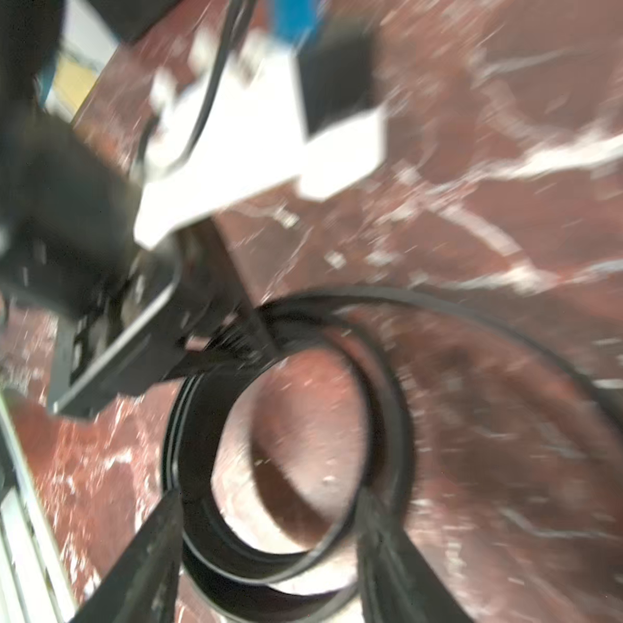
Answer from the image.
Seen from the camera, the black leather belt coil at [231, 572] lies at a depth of 7 inches.
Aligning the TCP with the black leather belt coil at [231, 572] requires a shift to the left.
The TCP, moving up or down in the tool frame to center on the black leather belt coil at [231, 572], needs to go 4 inches down.
